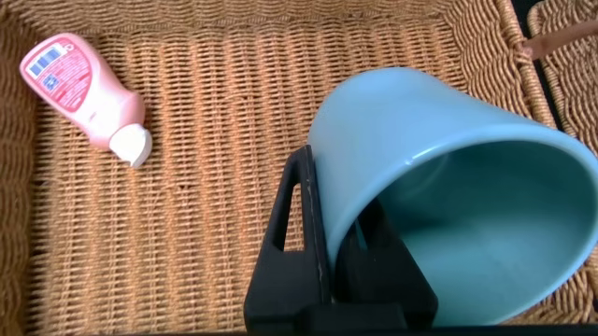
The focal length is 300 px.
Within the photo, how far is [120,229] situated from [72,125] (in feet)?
0.325

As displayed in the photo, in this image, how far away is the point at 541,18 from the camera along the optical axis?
12.49 inches

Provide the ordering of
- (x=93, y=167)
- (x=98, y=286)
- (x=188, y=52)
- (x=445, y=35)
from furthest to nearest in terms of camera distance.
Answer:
1. (x=445, y=35)
2. (x=188, y=52)
3. (x=93, y=167)
4. (x=98, y=286)

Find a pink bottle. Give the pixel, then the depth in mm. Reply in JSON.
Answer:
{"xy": [84, 93], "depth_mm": 225}

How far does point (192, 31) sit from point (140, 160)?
0.131 m

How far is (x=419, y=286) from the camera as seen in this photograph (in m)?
0.069

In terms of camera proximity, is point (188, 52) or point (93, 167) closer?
point (93, 167)

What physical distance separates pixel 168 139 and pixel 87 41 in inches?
4.69

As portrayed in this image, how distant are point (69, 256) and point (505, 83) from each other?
0.371 metres

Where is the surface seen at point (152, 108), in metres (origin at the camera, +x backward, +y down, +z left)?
(-0.260, -0.050, 0.122)

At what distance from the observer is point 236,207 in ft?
0.808

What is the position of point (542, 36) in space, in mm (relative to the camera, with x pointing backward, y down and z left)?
(-221, -96, -184)

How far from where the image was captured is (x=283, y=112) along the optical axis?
0.269 metres

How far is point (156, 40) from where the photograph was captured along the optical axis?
274mm

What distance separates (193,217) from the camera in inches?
9.52

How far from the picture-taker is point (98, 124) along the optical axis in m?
0.223

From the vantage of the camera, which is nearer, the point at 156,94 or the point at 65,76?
the point at 65,76

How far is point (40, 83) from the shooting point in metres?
0.226
